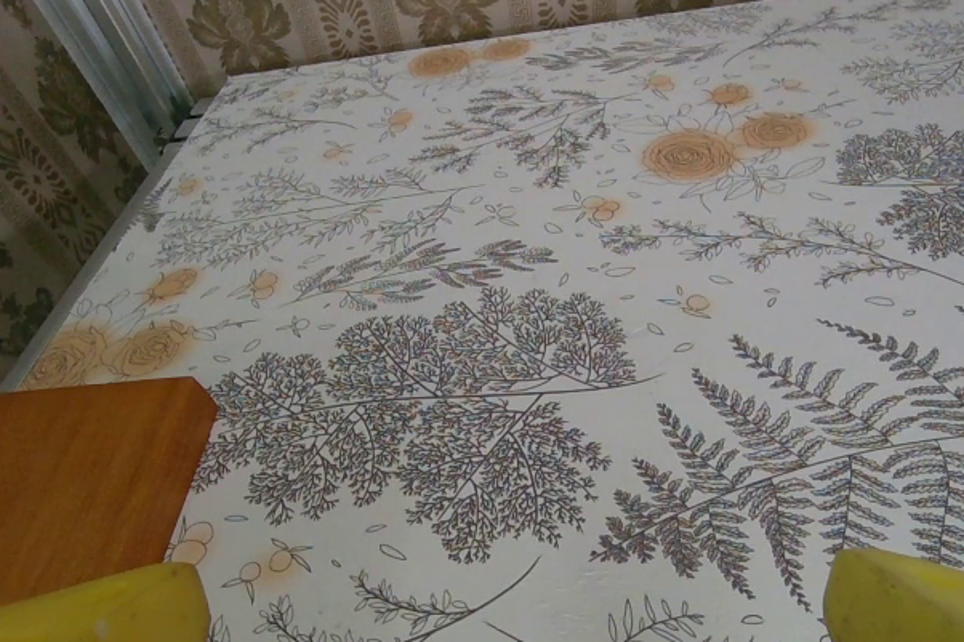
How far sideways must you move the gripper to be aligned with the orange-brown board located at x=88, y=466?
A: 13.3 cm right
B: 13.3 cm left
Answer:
B
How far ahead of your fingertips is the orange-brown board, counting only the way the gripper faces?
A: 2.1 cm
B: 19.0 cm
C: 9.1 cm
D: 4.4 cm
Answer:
C
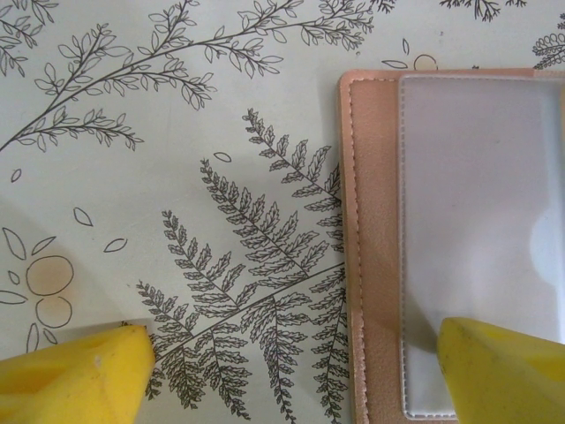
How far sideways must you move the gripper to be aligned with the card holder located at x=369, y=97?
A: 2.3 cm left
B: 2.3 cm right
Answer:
B
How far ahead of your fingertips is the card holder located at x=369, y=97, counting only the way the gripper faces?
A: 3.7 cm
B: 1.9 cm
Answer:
A
